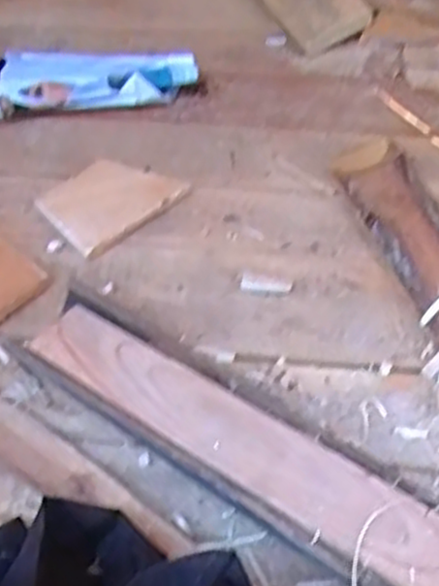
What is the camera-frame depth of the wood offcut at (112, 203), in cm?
80.2
